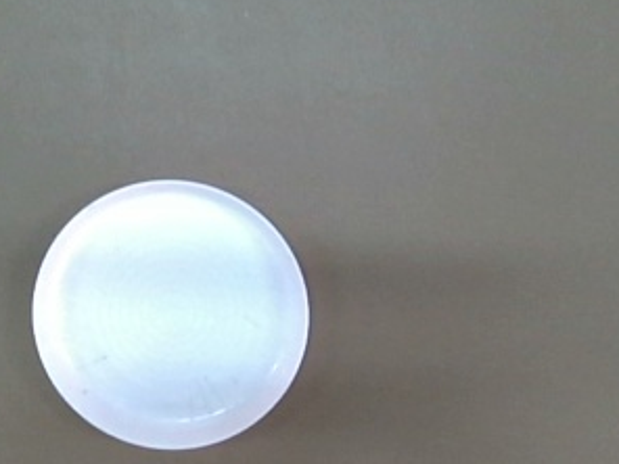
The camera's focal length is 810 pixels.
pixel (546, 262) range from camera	570mm
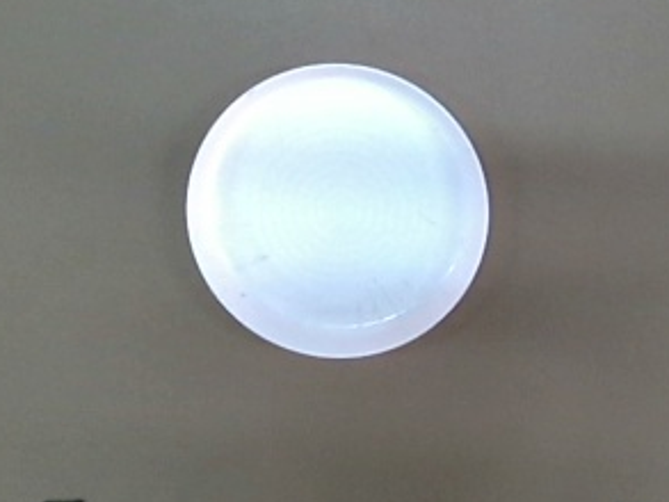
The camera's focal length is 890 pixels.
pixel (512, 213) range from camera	552mm
